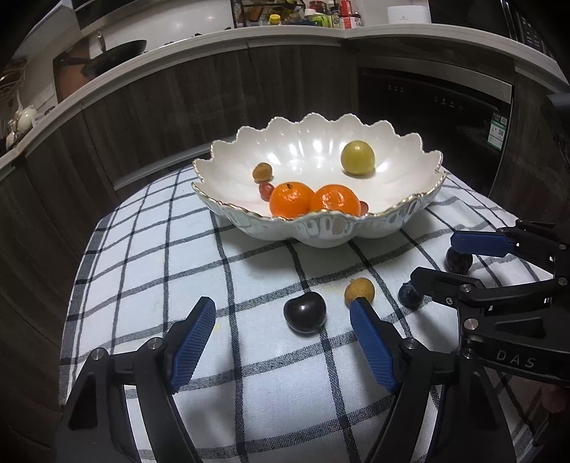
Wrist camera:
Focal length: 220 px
camera depth of the surface at 238,142: 0.296 meters
the checked cloth located at 160,256 distance from lens: 0.215 meters
true distance the checked cloth located at 160,256 to the dark cherry located at 305,312: 0.170 meters
the dark cherry located at 305,312 distance to camera: 0.135 meters
depth at the surface at 396,104: 0.541 meters
measured depth of the surface at 129,290: 0.183 meters
depth offset the surface at 223,84 relative to the surface at 139,206: 0.252 meters
3D dist the surface at 129,290 to the surface at 238,142: 0.246 meters
